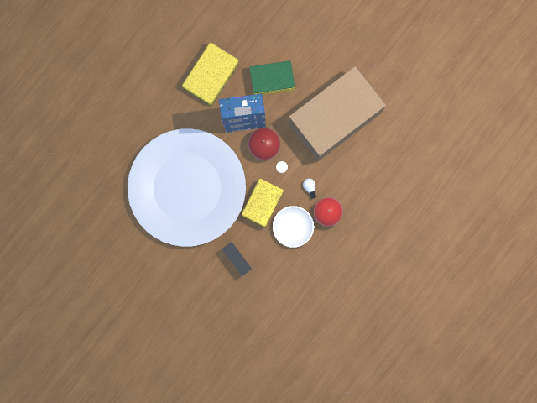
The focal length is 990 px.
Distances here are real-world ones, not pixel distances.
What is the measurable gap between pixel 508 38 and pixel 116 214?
3.036 feet

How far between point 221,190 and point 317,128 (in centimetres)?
25.1

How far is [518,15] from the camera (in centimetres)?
213.6

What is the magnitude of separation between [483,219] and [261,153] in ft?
1.619

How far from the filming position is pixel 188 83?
209.7 centimetres

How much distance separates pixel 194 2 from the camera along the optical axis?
7.036 ft

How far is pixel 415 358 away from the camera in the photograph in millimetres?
2073

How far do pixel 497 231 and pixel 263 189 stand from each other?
50.5cm

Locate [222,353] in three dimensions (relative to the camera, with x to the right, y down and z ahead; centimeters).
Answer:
(-9.6, 32.0, 207.7)

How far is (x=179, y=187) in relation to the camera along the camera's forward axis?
210.5cm

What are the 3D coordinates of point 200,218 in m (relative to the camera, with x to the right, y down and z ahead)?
(-0.145, 0.037, 2.099)

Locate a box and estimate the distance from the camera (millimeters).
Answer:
(336,113), 2027 millimeters

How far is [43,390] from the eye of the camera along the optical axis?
2074 mm

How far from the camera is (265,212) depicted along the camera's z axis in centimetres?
206.8

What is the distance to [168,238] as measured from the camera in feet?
6.834
